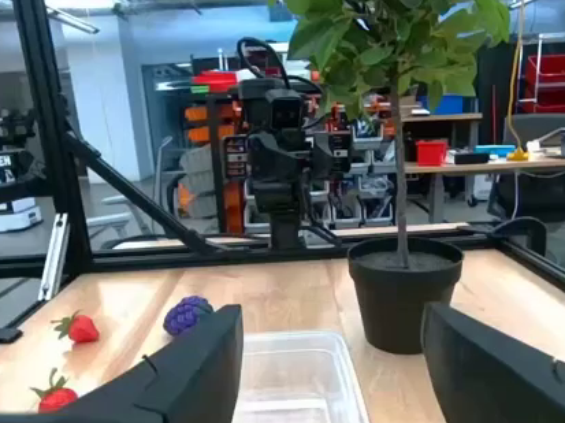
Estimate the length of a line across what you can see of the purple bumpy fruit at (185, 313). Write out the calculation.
Physical size: about 5.6 cm
Edges: (165, 329), (204, 300)
Apparent size = sqrt((204 - 165)^2 + (329 - 300)^2) = 49 px
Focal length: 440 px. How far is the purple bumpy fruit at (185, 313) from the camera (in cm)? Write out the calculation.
Distance = focal length * physical size / apparent size = 440 * 5.6 / 49 = 50.3 cm
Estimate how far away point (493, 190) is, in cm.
311.3
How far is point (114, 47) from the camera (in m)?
4.238
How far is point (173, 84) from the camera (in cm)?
417.6
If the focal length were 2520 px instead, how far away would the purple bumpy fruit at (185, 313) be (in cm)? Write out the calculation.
Distance = focal length * physical size / apparent size = 2520 * 5.6 / 49 = 288.0 cm
